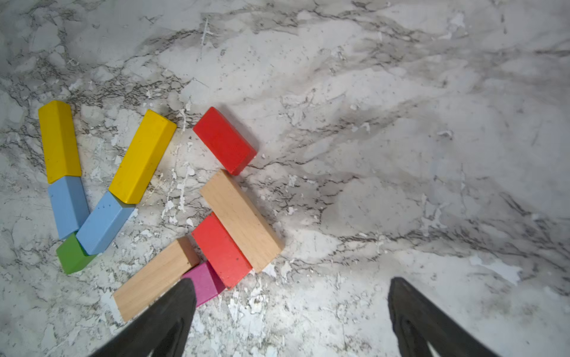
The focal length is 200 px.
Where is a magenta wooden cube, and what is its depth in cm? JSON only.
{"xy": [205, 283], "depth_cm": 18.0}
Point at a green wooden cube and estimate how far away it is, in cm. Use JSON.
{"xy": [72, 256], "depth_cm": 21.3}
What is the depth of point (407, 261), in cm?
16.1
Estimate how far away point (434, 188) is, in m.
0.162
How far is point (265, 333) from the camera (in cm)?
17.9
